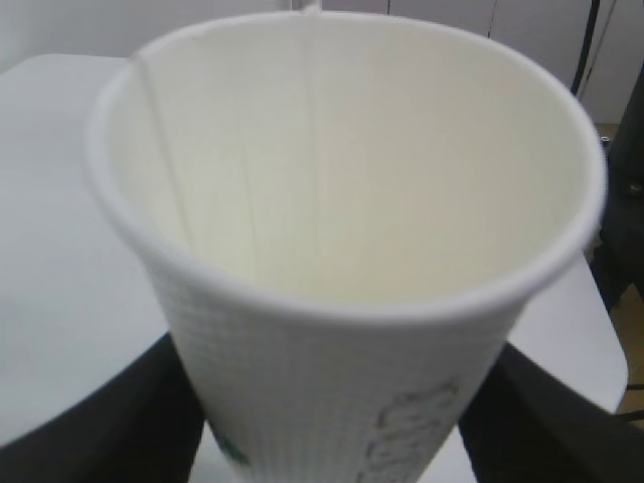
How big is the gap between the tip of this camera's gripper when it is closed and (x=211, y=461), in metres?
0.152

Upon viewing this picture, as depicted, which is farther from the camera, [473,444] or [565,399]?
[473,444]

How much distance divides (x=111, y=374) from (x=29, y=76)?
1.574 feet

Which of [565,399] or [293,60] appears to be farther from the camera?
[293,60]

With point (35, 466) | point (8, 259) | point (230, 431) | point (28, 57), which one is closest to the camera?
point (35, 466)

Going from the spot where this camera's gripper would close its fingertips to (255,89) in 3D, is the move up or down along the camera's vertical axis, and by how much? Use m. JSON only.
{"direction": "up", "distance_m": 0.061}

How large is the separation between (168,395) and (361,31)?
83 millimetres

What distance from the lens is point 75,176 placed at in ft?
1.426

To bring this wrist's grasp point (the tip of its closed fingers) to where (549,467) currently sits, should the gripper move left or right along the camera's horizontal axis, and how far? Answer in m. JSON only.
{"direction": "right", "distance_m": 0.030}

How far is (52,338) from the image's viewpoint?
11.67 inches

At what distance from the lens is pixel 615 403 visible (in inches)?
10.51

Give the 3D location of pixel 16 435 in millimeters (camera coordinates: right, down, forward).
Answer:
(-151, 104, 247)

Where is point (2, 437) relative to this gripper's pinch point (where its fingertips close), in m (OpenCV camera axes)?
(-0.157, 0.071, 0.121)

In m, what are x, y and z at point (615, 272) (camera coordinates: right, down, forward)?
(0.219, 0.035, 0.374)

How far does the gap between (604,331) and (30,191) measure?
439 mm

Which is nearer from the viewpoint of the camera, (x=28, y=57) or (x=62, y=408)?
(x=62, y=408)

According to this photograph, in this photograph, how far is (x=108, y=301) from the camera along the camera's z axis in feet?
1.053

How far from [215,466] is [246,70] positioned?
0.199 m

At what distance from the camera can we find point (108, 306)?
0.318m

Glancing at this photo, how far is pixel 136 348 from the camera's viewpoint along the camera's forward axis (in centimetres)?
29.3

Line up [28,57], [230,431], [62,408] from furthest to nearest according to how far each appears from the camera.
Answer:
[28,57], [62,408], [230,431]

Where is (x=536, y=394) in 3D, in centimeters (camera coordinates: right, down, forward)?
(3.6, 2.8, 8.3)

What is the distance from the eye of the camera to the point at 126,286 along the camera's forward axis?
1.089 ft

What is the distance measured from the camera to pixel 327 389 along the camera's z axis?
64 millimetres

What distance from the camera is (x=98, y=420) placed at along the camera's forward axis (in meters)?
0.077

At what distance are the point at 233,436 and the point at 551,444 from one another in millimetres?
52

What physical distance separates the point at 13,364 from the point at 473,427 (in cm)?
27.3
